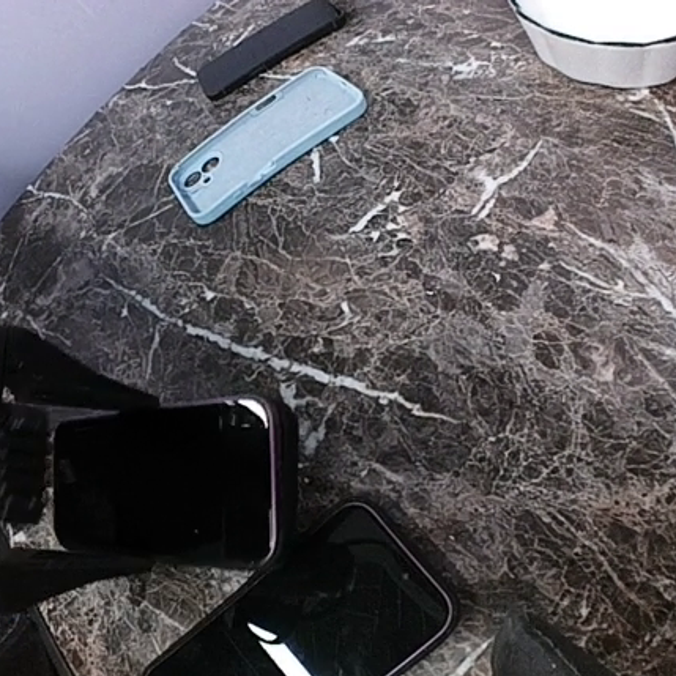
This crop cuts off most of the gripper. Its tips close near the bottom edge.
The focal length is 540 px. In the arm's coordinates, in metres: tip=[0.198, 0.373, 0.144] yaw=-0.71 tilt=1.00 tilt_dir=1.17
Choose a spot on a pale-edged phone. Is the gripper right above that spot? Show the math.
Pale-edged phone: at (311, 638)
Going straight down, the gripper lands at: (406, 641)
Error right in the image ≈ -0.040 m
Error up in the image ≈ 0.004 m
Image right, in the arm's axes = (cos(yaw), sin(yaw)) = (cos(-0.71), sin(-0.71)) = (0.758, -0.652)
Image up, in the arm's axes = (-sin(yaw), cos(yaw)) = (0.652, 0.758)
Move = error right × image right + error up × image up = -0.040 × (0.758, -0.652) + 0.004 × (0.652, 0.758) = (-0.028, 0.029) m
New position = tip + move = (0.198, 0.373) + (-0.028, 0.029) = (0.170, 0.402) m
Distance to move = √((-0.028)² + 0.029²) = 0.040 m
Lined up (within 0.02 m)? 0.040 ≥ 0.02, so no
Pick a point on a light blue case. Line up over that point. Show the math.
Light blue case: at (314, 103)
Going straight down, the gripper lands at: (406, 641)
Error right in the image ≈ -0.023 m
Error up in the image ≈ 0.355 m
Image right, in the arm's axes = (cos(yaw), sin(yaw)) = (cos(-0.71), sin(-0.71)) = (0.758, -0.652)
Image up, in the arm's axes = (-sin(yaw), cos(yaw)) = (0.652, 0.758)
Move = error right × image right + error up × image up = -0.023 × (0.758, -0.652) + 0.355 × (0.652, 0.758) = (0.214, 0.284) m
New position = tip + move = (0.198, 0.373) + (0.214, 0.284) = (0.412, 0.657) m
Distance to move = √(0.214² + 0.284²) = 0.356 m
Lined up before moving (within 0.02 m)? 0.356 ≥ 0.02, so no
